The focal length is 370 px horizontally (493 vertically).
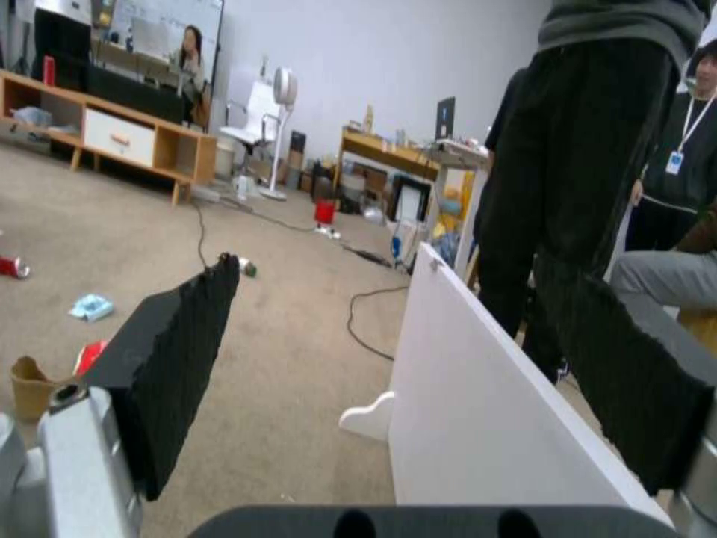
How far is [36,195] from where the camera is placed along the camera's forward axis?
1.787 metres

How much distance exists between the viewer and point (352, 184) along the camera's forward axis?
4464 mm

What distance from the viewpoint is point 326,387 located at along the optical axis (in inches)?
43.04

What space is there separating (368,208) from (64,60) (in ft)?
9.466

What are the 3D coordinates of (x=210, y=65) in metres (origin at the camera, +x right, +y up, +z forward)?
(-2.025, 2.099, 4.913)

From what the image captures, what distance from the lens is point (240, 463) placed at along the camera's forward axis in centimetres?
75.8

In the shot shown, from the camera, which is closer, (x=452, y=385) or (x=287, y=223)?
(x=452, y=385)

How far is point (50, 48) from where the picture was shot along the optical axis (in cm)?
268.5

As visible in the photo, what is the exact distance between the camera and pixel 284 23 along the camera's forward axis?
4.930m

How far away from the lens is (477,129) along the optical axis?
513.7 cm

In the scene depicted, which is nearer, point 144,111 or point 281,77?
point 144,111

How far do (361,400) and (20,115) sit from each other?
2.622 metres

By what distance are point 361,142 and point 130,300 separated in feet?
11.606

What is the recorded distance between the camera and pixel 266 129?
4.001 meters

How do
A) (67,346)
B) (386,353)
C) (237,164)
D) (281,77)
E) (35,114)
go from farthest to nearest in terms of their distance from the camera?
1. (237,164)
2. (281,77)
3. (35,114)
4. (386,353)
5. (67,346)

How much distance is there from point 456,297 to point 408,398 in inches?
10.45

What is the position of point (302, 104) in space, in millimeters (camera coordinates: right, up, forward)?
(-807, 1744, 5075)

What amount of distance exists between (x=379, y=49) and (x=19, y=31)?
4111 mm

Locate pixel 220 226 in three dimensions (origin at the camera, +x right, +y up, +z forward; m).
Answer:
(-0.871, 0.207, 2.269)

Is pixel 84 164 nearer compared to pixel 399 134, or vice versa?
pixel 84 164

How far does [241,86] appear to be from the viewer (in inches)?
200.61

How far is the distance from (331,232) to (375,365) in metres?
1.762

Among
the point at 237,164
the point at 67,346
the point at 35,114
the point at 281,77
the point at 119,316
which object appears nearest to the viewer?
the point at 67,346
